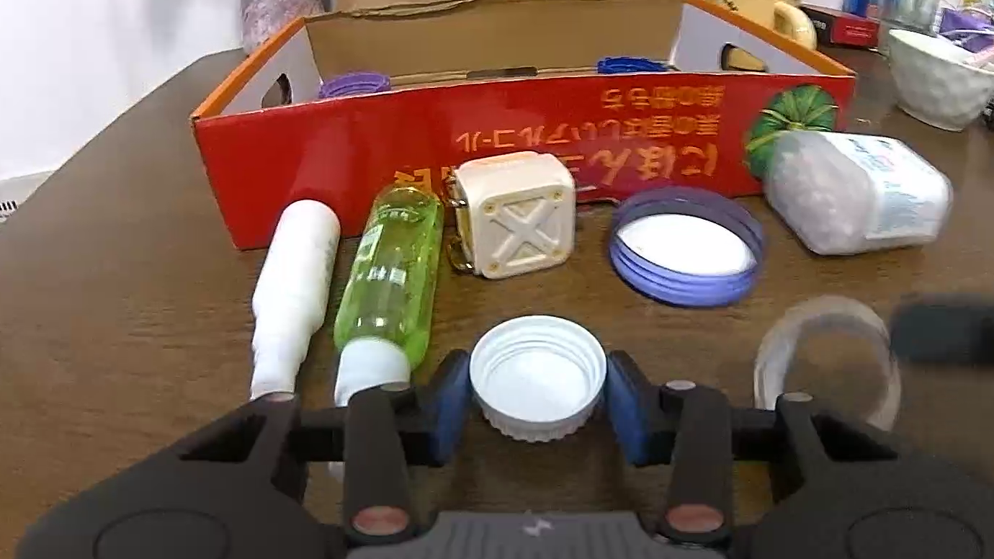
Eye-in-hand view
Q: The white screw cap @ [538, 378] is not as close as the purple-rimmed lid @ [688, 248] to which side edge of the photo, left or right?
A: Right.
Q: If the items were listed from top to bottom as they appear in the image, would the white screw cap @ [538, 378] come after the yellow mug @ [753, 3]?
A: Yes.
Q: If the robot turns its camera a little to the right, does the white bowl @ [940, 83] move toward the middle of the view?
A: Yes.
Q: A bar sliding in from the left side of the image would reach which one last, the white jar @ [861, 191] or the white screw cap @ [538, 378]?
A: The white jar.
Q: If you stood beside the camera facing the same way as the lens, which side is the white bottle @ [295, 277] on, right or left?
A: Left.
Q: After a left-right mirror of this image, would the yellow mug @ [753, 3] sit in the left or right half?
A: Left.
